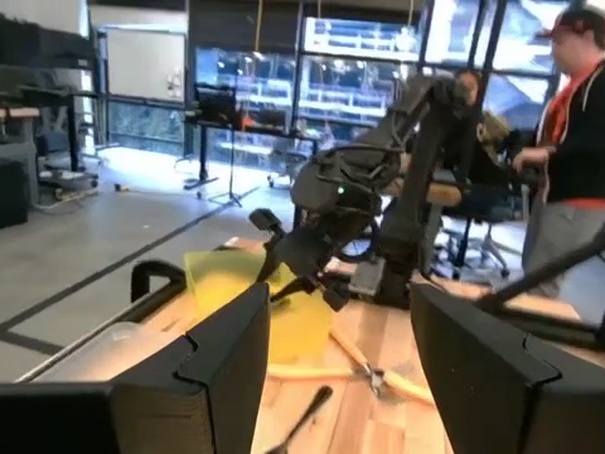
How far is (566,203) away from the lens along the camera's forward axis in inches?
62.89

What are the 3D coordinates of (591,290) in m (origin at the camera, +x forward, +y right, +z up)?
(2.934, 2.109, -0.464)

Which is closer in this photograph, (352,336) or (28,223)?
(352,336)

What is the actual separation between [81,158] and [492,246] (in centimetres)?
398.5

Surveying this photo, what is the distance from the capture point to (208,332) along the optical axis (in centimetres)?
7.6

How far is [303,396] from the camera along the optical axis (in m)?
0.501

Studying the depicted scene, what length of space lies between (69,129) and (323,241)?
4248mm

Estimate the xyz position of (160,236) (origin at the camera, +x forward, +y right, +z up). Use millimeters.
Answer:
(3157, -1094, -74)

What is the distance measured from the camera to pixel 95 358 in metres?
0.465

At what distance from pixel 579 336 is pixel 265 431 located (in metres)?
0.566

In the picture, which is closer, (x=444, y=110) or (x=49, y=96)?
(x=444, y=110)

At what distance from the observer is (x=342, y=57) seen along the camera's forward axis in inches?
169.99

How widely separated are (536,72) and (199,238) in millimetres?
3731

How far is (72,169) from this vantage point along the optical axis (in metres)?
4.026

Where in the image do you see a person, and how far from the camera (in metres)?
(584, 126), 1.556 metres

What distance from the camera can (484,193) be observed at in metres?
2.194

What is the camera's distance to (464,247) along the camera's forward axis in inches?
113.77

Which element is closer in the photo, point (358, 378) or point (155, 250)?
point (358, 378)
